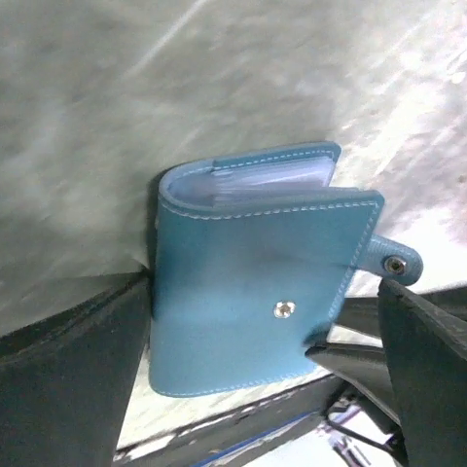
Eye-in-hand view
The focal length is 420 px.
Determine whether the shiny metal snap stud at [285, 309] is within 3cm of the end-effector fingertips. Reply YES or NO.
YES
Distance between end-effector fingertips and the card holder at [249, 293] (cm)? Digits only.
0.7
